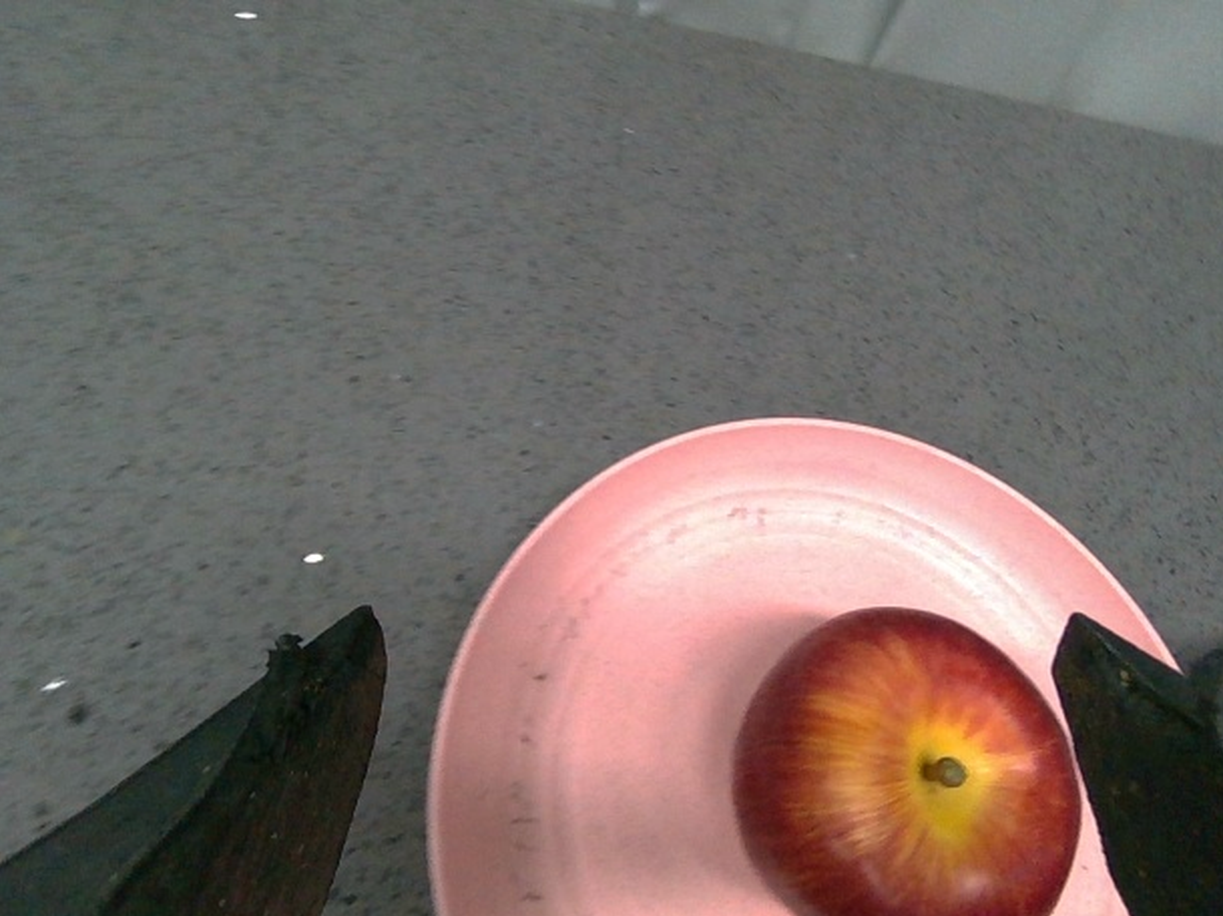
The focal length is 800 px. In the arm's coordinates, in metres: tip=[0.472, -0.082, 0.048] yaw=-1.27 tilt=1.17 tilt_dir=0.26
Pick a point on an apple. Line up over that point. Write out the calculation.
Apple: at (908, 792)
Going straight down, the gripper lands at: (608, 871)
Gap right in the picture ≈ 0.056 m
Gap up in the picture ≈ 0.005 m
Picture right, in the arm's axes = (cos(yaw), sin(yaw)) = (cos(-1.27), sin(-1.27)) = (0.296, -0.955)
Picture up, in the arm's axes = (-sin(yaw), cos(yaw)) = (0.955, 0.296)
Move = gap right × picture right + gap up × picture up = 0.056 × (0.296, -0.955) + 0.005 × (0.955, 0.296) = (0.021, -0.052) m
Goal = tip + move = (0.472, -0.082) + (0.021, -0.052) = (0.493, -0.134) m
Length of the move = √(0.021² + (-0.052)²) = 0.056 m
Lined up before moving (within 0.02 m)? 0.056 ≥ 0.02, so no
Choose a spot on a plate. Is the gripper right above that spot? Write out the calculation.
Plate: at (623, 641)
Going straight down, the gripper lands at: (608, 871)
Gap right in the picture ≈ 0.002 m
Gap up in the picture ≈ 0.062 m
Picture right, in the arm's axes = (cos(yaw), sin(yaw)) = (cos(-1.27), sin(-1.27)) = (0.296, -0.955)
Picture up, in the arm's axes = (-sin(yaw), cos(yaw)) = (0.955, 0.296)
Move = gap right × picture right + gap up × picture up = 0.002 × (0.296, -0.955) + 0.062 × (0.955, 0.296) = (0.060, 0.016) m
Goal = tip + move = (0.472, -0.082) + (0.060, 0.016) = (0.532, -0.066) m
Length of the move = √(0.060² + 0.016²) = 0.062 m
Lined up (within 0.02 m)? 0.062 ≥ 0.02, so no
